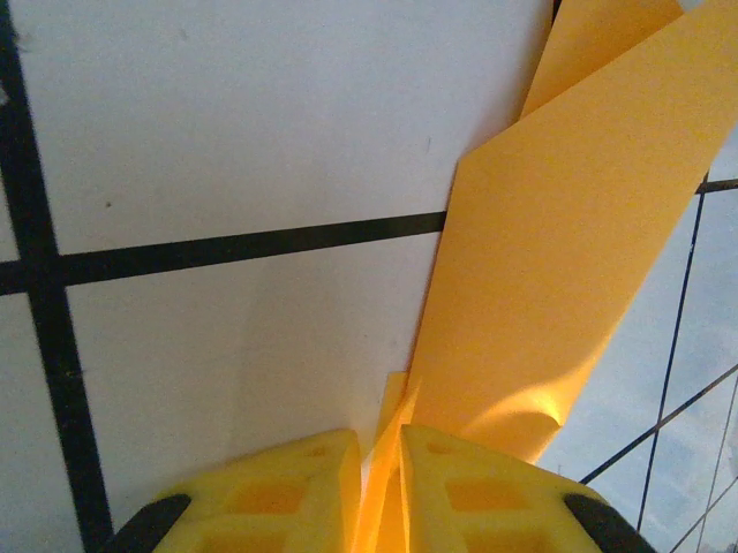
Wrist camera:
Q: I'd like the distance from the camera to the spot at (x=269, y=190). Use a full sentence.
A: The distance between the lens and the spot at (x=269, y=190) is 7.0 cm.
Q: I want to know how far the spot at (x=514, y=145) is from the spot at (x=415, y=535). Use a full sentence.
A: The spot at (x=514, y=145) and the spot at (x=415, y=535) are 7.3 cm apart.
Q: Along the viewing direction, how far away is the spot at (x=383, y=218)? Use a full sentence.
A: The spot at (x=383, y=218) lies at roughly 8.4 cm from the camera.
Q: Who is nearer to the camera, the spot at (x=415, y=535) or the spot at (x=509, y=101)? Use a full sentence.
A: Of the spot at (x=415, y=535) and the spot at (x=509, y=101), the shallower in depth is the spot at (x=415, y=535).
